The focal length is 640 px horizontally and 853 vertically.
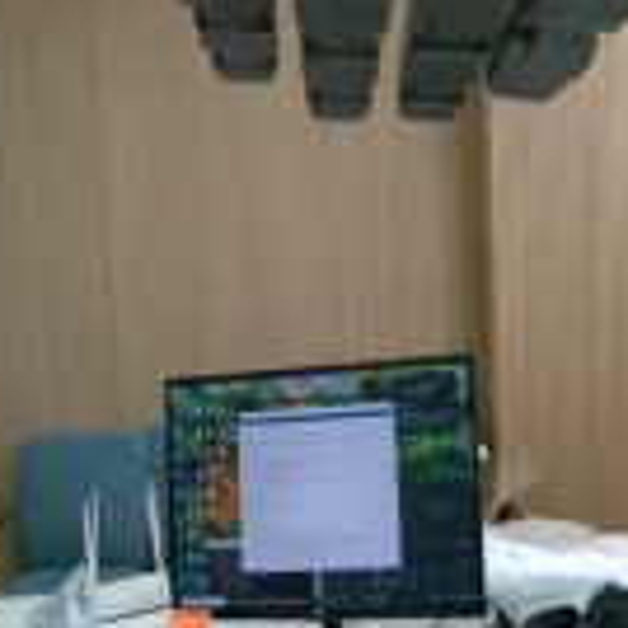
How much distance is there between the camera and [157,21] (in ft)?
9.271

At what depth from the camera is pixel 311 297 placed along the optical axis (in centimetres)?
279.6

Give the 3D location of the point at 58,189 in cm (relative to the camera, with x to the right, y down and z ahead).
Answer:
(-112.2, -40.9, 283.9)

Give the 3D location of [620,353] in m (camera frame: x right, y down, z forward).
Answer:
(1.235, 0.122, 2.577)

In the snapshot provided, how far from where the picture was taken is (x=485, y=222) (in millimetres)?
2665

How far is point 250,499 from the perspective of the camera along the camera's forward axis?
1.111 meters

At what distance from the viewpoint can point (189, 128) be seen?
2.818 m

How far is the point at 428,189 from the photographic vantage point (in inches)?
109.48

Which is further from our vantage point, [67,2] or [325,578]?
[67,2]

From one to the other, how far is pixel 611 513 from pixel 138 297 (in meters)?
2.103

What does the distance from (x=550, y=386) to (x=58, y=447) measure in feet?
6.555

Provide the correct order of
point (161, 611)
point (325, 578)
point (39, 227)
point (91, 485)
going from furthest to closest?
1. point (39, 227)
2. point (91, 485)
3. point (161, 611)
4. point (325, 578)

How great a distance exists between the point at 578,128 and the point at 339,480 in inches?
77.82

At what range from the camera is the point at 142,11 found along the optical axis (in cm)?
282.9

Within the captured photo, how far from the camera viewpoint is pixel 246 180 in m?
2.807

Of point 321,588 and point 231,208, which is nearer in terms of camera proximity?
point 321,588

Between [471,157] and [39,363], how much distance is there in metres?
2.003

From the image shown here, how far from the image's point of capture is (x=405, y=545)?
1050 mm

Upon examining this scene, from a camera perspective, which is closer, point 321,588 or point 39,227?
point 321,588

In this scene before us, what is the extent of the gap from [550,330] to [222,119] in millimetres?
1522

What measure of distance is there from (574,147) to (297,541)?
2.007 meters

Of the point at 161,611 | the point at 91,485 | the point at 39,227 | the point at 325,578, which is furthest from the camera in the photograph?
the point at 39,227

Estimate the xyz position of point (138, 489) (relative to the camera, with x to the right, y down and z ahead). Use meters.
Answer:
(-0.691, 0.522, 2.494)
